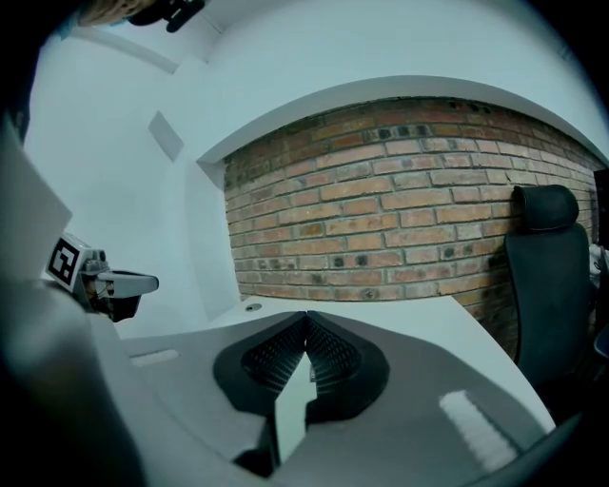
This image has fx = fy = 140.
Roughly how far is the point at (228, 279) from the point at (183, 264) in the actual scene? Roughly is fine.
0.22 metres or so.
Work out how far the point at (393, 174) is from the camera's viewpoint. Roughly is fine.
Estimated at 0.38 metres.
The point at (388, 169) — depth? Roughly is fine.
0.39 metres.
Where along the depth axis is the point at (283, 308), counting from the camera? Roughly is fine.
0.49 metres, roughly.
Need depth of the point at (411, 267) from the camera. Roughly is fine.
About 0.39 metres.
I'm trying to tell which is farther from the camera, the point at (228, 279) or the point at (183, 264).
The point at (228, 279) is the more distant one.
